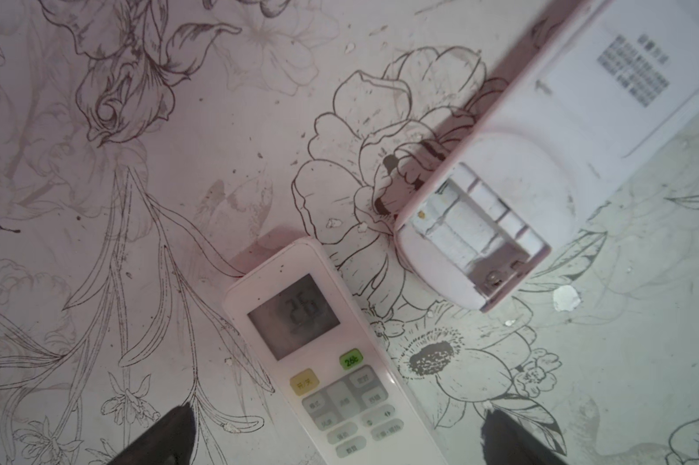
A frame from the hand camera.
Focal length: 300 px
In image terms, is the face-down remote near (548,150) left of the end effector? No.
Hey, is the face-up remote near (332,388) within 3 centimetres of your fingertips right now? No.
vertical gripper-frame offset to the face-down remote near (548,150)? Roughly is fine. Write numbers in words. Up: seven centimetres.
